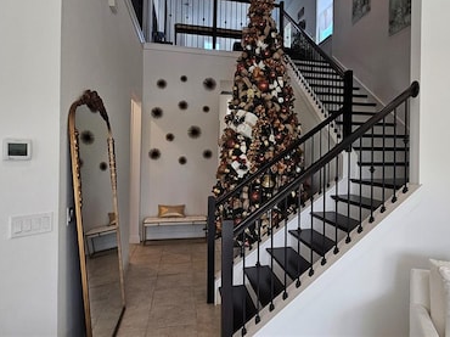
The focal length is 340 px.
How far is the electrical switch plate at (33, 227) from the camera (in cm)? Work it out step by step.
Edges: (8, 227), (53, 222)
Physical size ≈ 24.9 cm
Apparent size = sqrt((53 - 8)^2 + (227 - 222)^2) = 45 px
Distance from the camera = focal length * physical size / apparent size = 340 * 24.9 / 45 = 188.1 cm
